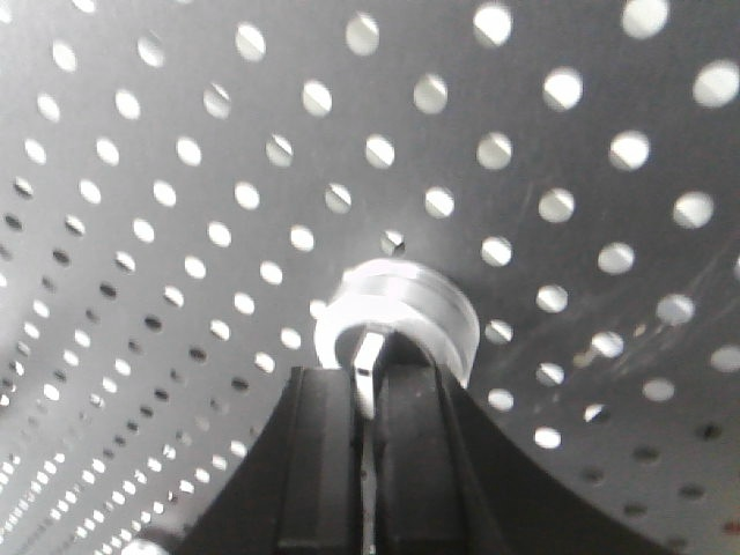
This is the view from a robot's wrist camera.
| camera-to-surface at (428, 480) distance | 8.0 cm |
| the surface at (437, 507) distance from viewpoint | 7.6 cm |
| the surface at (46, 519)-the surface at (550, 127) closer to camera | the surface at (550, 127) |
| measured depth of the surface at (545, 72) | 11.2 cm |
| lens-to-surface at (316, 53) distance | 12.7 cm |
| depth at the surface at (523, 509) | 6.8 cm |
